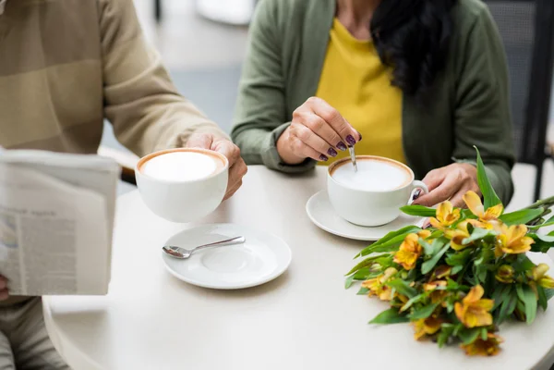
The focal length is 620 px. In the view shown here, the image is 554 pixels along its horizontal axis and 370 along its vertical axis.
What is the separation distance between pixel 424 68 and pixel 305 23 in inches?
12.1

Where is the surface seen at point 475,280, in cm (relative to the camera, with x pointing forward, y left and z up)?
(71, -23, -11)

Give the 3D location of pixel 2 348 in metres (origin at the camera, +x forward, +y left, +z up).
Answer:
(1.02, 0.45, -0.27)

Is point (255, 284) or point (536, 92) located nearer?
point (255, 284)

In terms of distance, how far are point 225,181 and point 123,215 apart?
0.73 ft

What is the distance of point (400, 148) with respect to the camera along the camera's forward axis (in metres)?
1.43

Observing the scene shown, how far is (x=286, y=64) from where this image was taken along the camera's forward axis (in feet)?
4.90

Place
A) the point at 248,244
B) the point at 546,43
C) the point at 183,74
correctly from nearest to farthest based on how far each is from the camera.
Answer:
the point at 248,244 < the point at 546,43 < the point at 183,74

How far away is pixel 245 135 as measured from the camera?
139cm

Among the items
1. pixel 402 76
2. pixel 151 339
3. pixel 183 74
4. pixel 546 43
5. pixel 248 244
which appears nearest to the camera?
pixel 151 339

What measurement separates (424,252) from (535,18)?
1.16 meters

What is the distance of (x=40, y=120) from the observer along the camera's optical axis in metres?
1.23

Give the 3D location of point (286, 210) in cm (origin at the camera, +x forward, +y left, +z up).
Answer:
(106, -2, -4)

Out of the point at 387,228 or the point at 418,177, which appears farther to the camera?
the point at 418,177

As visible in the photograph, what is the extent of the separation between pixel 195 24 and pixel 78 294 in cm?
576

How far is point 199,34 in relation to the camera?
5.80 metres

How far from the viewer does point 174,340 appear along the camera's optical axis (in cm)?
72

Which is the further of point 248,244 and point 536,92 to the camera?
point 536,92

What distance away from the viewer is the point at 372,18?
1421 mm

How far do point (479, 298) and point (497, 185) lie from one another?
2.05ft

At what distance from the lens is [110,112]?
1355 millimetres

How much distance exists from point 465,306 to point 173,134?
2.42 feet

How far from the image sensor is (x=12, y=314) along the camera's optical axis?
1.09 meters
